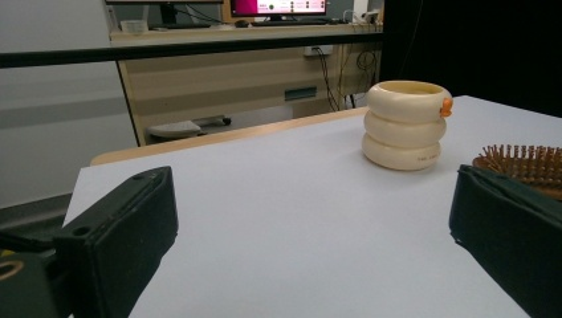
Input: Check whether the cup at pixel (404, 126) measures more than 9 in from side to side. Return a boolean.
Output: False
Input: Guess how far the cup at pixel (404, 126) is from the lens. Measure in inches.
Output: 13.5 in.
